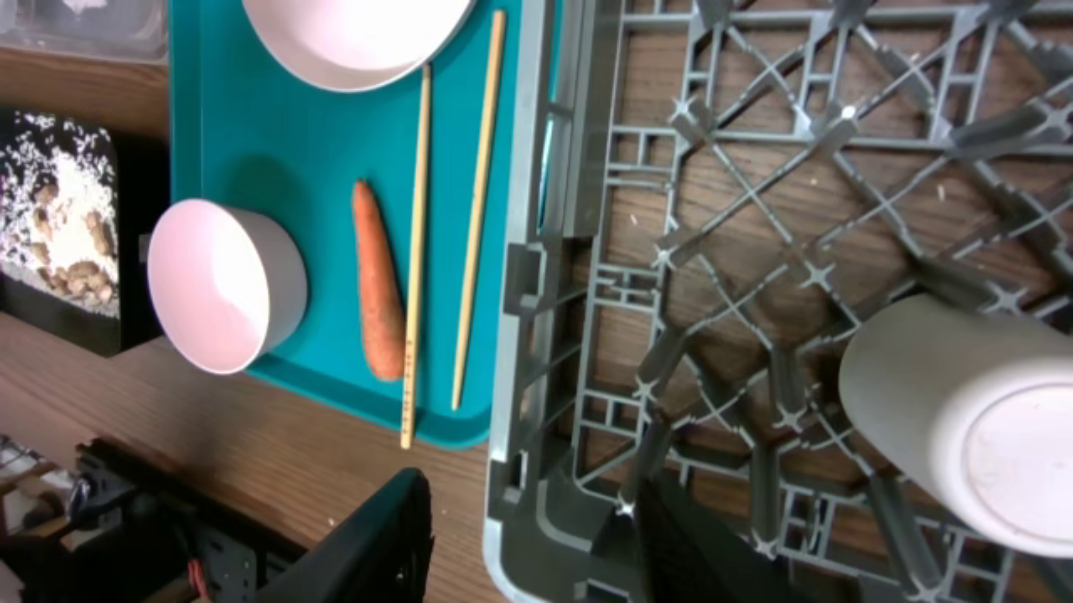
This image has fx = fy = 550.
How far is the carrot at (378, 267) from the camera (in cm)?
34.8
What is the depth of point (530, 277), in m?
0.229
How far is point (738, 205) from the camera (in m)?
0.261
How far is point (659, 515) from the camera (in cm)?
7.8
